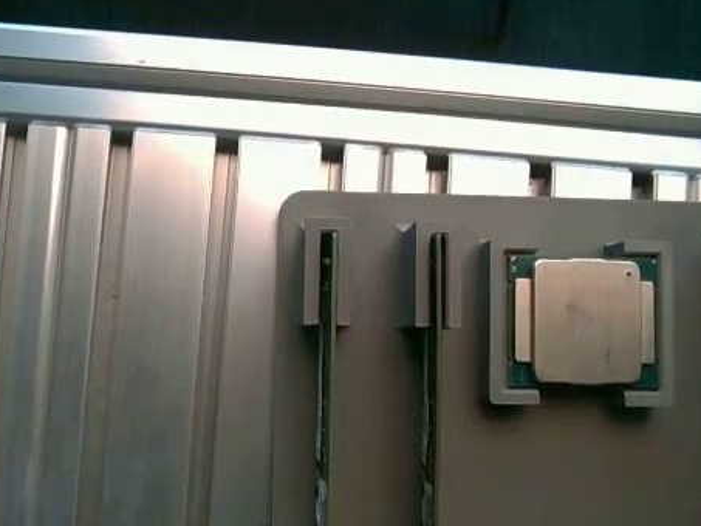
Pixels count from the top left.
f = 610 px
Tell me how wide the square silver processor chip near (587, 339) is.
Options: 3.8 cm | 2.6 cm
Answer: 3.8 cm
